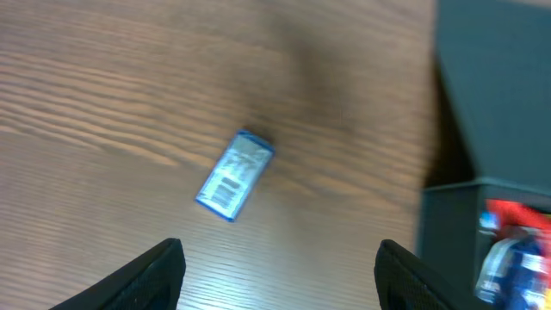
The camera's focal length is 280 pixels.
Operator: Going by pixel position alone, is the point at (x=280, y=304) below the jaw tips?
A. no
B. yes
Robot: B.
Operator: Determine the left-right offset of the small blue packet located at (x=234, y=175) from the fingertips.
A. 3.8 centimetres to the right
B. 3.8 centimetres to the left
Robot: B.
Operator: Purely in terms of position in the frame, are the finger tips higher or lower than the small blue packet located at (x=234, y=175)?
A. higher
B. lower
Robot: B.
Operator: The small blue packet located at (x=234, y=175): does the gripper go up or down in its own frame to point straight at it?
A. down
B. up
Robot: A.
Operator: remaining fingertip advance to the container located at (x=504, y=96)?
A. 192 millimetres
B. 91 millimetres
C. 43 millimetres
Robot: A.
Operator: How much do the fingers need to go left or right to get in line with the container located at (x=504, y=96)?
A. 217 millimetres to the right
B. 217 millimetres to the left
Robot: A.
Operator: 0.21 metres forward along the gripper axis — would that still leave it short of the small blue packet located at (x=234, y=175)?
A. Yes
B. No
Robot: B.
